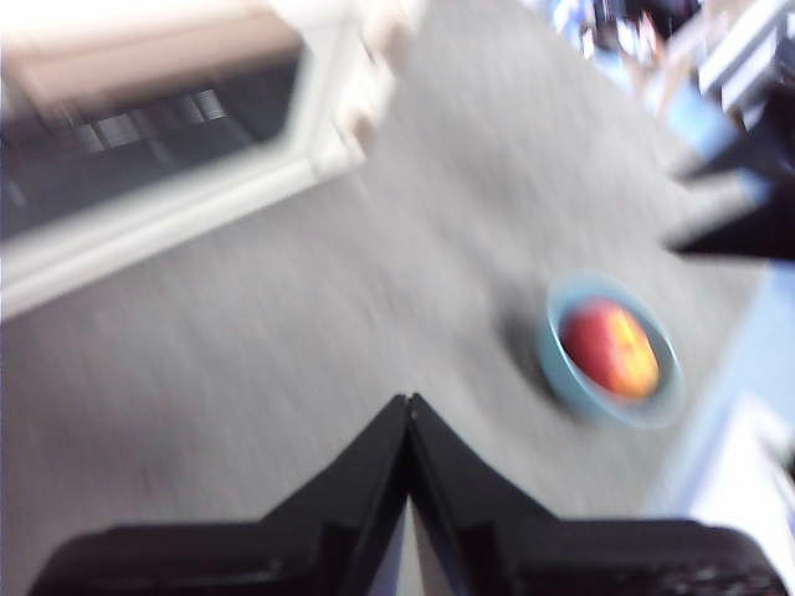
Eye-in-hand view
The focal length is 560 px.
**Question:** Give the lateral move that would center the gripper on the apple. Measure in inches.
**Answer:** Something like 5.9 inches to the right.

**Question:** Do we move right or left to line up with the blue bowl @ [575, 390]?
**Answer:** Pretty sure it's right.

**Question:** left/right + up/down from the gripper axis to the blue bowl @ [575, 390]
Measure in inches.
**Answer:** The gripper should go 5.1 inches to the right and 5.9 inches down.

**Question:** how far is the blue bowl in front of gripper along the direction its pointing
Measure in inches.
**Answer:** Something like 11.1 inches.

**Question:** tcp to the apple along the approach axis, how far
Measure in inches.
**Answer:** Approx. 11.6 inches.

